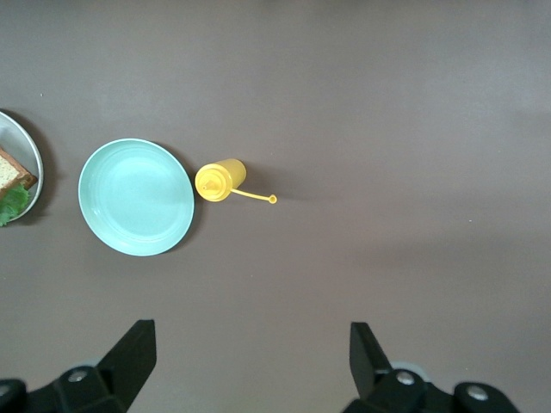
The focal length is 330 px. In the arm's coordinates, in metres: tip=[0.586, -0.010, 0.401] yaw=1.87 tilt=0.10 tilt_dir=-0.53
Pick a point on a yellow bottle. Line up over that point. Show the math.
Yellow bottle: pixel (219, 178)
Spot straight below the gripper: (286, 199)
Error right in the image ≈ -0.077 m
Error up in the image ≈ 0.049 m
Image right, in the arm's axes = (cos(yaw), sin(yaw)) = (cos(1.87), sin(1.87)) = (-0.295, 0.956)
Image up, in the arm's axes = (-sin(yaw), cos(yaw)) = (-0.956, -0.295)
Move = error right × image right + error up × image up = -0.077 × (-0.295, 0.956) + 0.049 × (-0.956, -0.295) = (-0.024, -0.088) m
New position = tip + move = (0.586, -0.010) + (-0.024, -0.088) = (0.562, -0.098) m
Length of the move = √((-0.024)² + (-0.088)²) = 0.091 m
Already lined up (within 0.02 m)? 0.091 ≥ 0.02, so no
